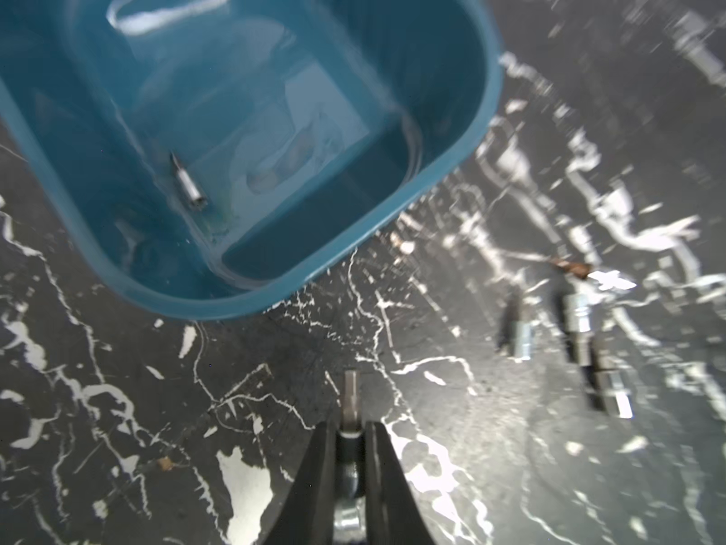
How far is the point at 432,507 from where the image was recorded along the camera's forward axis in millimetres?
146

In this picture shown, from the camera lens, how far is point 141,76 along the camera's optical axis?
0.169 m

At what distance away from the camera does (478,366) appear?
0.158 meters

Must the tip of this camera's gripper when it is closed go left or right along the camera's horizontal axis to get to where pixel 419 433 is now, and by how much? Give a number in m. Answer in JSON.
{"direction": "right", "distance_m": 0.031}

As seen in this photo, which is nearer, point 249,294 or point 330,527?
point 330,527

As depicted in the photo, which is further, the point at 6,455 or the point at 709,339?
the point at 709,339

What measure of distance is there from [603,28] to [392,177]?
170 mm

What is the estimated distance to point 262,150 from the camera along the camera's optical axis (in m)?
0.166

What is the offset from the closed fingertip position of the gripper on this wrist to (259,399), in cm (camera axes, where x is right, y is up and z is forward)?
(-4.8, -1.0, 5.3)

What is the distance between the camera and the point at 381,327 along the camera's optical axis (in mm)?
158

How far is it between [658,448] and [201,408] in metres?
0.225

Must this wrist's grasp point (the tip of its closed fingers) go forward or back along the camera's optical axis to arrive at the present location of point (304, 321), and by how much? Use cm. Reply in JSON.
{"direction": "forward", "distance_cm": 6.0}

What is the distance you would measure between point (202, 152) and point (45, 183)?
0.258ft

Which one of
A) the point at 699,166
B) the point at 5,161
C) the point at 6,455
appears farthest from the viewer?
the point at 699,166

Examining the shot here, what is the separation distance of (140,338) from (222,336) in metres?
0.041

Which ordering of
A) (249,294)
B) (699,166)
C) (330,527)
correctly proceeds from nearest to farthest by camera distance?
(330,527) → (249,294) → (699,166)

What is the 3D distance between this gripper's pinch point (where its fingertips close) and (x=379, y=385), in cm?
5.8

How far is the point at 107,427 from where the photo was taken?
14.3 cm

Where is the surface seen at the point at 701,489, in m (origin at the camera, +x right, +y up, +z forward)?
(0.163, -0.098, 0.155)

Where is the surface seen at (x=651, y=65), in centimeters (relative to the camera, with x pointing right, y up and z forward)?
(18.0, 12.1, 19.4)

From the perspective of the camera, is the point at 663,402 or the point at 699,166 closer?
the point at 663,402

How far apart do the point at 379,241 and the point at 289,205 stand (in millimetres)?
52

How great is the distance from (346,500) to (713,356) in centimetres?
20.3

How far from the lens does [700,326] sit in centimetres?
16.8

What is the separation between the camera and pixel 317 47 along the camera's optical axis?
179 mm

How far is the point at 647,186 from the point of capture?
7.08 inches

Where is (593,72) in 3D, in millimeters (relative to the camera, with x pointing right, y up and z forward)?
(142, 116, 190)
